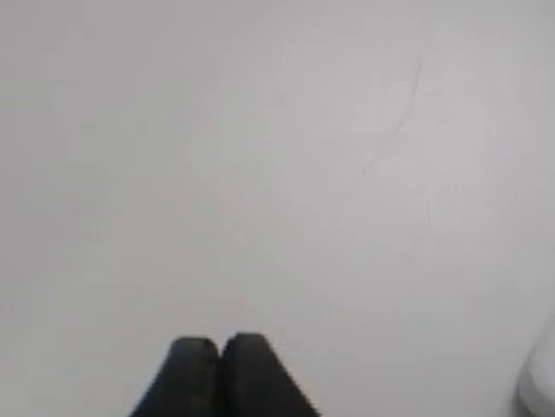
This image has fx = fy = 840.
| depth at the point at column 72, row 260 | 0.417 meters. |
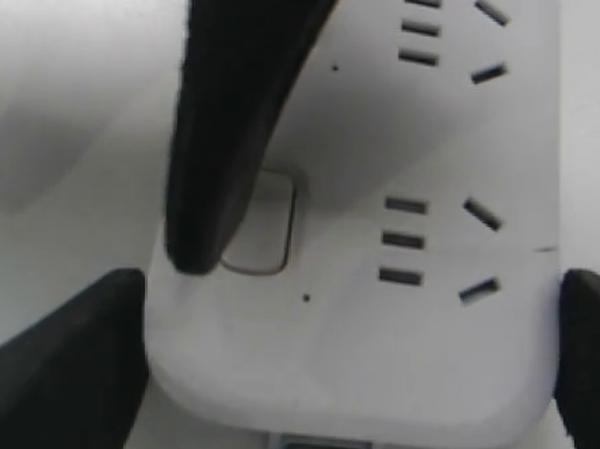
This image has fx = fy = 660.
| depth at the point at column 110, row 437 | 0.110 meters. |
